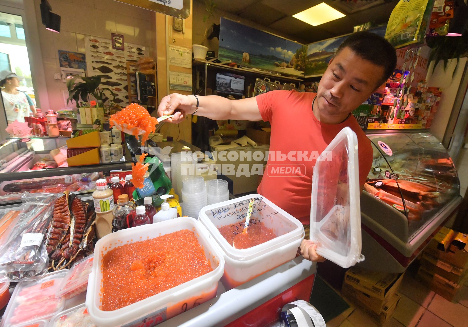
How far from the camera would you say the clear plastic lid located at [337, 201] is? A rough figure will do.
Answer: 0.61 m.
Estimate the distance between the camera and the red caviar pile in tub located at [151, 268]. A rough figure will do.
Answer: 0.60 m.
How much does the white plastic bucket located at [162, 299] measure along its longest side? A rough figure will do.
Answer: 0.33 m.
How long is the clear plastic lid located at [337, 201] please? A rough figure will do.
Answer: 0.34 m.
